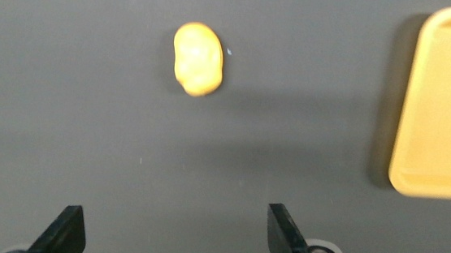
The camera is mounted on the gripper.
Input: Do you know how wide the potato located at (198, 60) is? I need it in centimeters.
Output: 6.4cm
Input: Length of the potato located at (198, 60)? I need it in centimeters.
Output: 9.5cm
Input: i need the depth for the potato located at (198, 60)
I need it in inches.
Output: 15.6in
